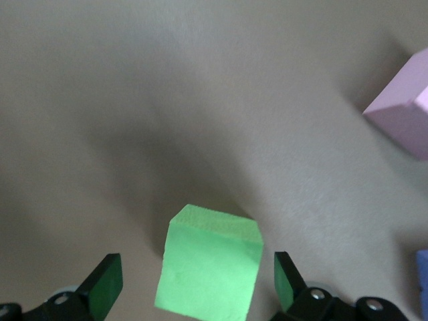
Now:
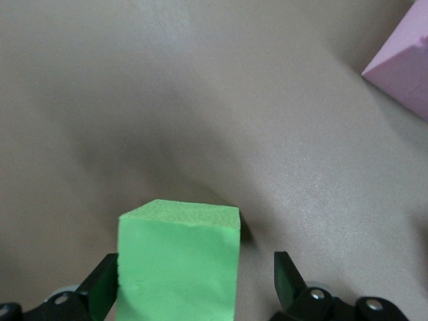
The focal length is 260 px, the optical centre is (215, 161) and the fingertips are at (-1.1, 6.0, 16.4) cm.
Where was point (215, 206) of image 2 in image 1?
[237, 218]
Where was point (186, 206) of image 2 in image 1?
[215, 215]
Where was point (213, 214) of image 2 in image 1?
[238, 226]
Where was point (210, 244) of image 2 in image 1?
[238, 252]
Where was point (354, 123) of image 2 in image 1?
[353, 153]
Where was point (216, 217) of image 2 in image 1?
[242, 229]
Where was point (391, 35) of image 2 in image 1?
[388, 85]
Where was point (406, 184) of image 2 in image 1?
[392, 207]
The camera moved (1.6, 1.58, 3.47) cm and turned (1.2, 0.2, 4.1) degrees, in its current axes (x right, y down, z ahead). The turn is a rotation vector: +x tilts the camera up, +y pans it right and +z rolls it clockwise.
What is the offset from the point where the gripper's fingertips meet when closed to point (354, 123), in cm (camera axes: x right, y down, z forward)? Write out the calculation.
In image 1: (353, 153)
Lens distortion: small
Without the rotation = (353, 153) rotated by (-1.2, -0.2, -4.1) degrees = (351, 149)
Shift in y = 149 − 123 = 26 px
Pixels from centre = 149 − 161 = -12 px
Depth = (focal length × move down − pixels from centre × move ahead) / shift = (260 × 1.58 − (-12) × 3.47) / 26 = (410.8 − (-41.64)) / 26 = 452.44 / 26 = 17.4 cm
Right of the camera = (x − centre x) × depth / focal length = (354 − 215) × 17.4 / 260 = 9.3 cm
Down from the camera = (y − centre y) × depth / focal length = (123 − 161) × 17.4 / 260 = -2.5 cm
From the fingertips = (right, down, depth) − fingertips = (9.3, -2.5, 17.4) − (-1.1, 6.0, 16.4) = (10.4, -8.5, 1.0) cm
Is that point where the fingertips would close? no
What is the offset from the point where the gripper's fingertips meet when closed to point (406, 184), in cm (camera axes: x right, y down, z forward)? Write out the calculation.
In image 1: (392, 207)
Lens distortion: small
Without the rotation = (392, 207) rotated by (-1.2, -0.2, -4.1) degrees = (394, 200)
Shift in y = 200 − 184 = 16 px
Pixels from centre = 200 − 161 = 39 px
Depth = (focal length × move down − pixels from centre × move ahead) / shift = (260 × 1.58 − 39 × 3.47) / 16 = (410.8 − 135.33) / 16 = 275.47 / 16 = 17.2 cm
Right of the camera ≈ 12.8 cm
Down from the camera ≈ 1.5 cm
From the fingertips = (right, down, depth) − fingertips = (12.8, 1.5, 17.2) − (-1.1, 6.0, 16.4) = (13.9, -4.5, 0.8) cm
Is that point where the fingertips would close? no
